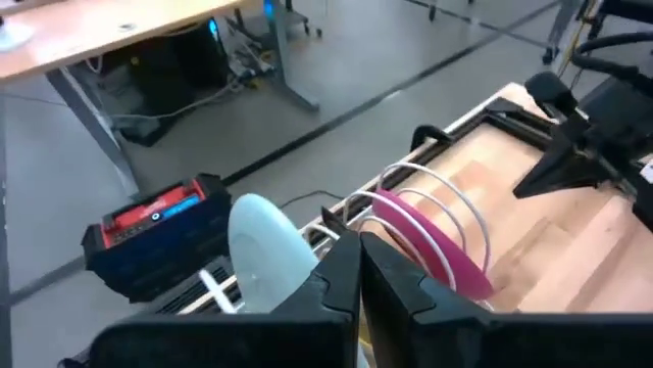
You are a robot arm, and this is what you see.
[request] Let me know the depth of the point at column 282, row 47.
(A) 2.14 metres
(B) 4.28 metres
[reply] A
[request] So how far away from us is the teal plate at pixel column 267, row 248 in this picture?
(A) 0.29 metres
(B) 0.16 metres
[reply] A
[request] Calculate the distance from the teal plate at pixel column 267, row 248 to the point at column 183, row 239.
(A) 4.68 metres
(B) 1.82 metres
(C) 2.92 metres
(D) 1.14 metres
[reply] D
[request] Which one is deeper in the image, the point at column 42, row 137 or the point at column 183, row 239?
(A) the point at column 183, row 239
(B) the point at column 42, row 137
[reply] B
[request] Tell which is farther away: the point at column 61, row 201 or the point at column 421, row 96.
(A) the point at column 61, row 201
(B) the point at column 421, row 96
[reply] B
